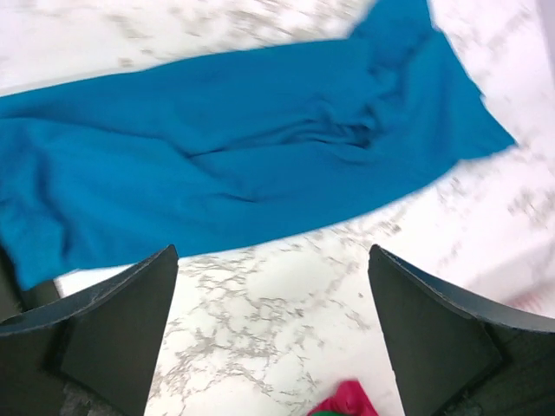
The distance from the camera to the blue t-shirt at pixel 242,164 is 37.4cm.
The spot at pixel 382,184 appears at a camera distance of 41.2cm.
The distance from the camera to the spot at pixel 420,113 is 40.7cm.
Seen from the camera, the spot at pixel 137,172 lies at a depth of 34.9cm.
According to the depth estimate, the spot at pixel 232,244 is 38.0cm from the camera.
